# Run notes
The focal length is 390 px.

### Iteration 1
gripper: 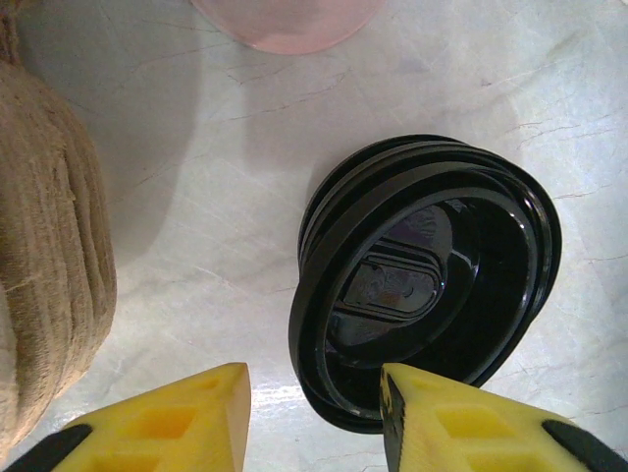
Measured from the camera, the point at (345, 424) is 119 millimetres away.

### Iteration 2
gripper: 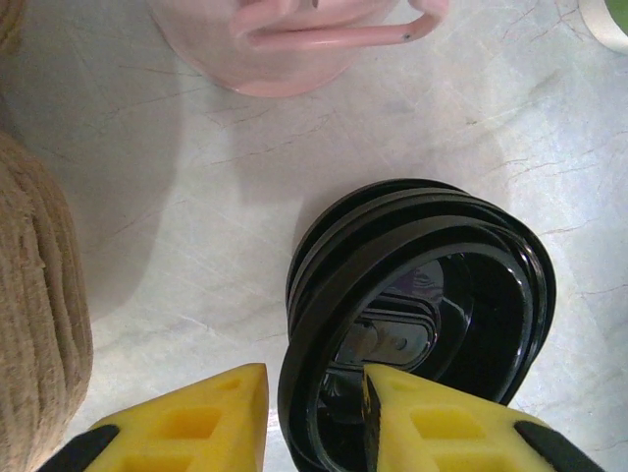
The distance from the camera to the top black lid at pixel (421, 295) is 130 millimetres.

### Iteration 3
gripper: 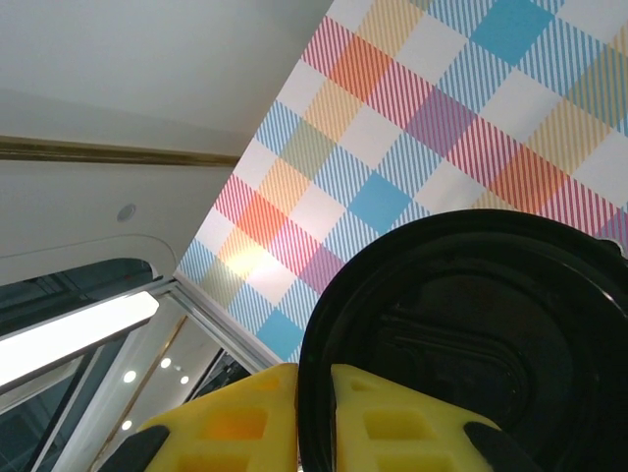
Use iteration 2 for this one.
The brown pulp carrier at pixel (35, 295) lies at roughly 87 millimetres from the camera.
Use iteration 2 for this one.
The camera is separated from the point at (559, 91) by 170 millimetres.
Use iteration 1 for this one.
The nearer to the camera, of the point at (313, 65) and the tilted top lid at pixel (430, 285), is the tilted top lid at pixel (430, 285).
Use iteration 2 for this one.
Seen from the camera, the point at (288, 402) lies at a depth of 91 millimetres.
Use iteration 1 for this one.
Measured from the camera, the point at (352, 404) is 116 millimetres away.
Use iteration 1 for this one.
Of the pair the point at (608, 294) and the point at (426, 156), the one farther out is the point at (608, 294).
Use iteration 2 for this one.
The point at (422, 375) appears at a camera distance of 143 millimetres.
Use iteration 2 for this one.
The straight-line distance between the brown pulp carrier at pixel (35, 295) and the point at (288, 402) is 64 millimetres.
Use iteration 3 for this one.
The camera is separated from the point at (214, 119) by 2549 millimetres.
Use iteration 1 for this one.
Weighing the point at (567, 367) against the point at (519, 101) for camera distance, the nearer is the point at (519, 101).
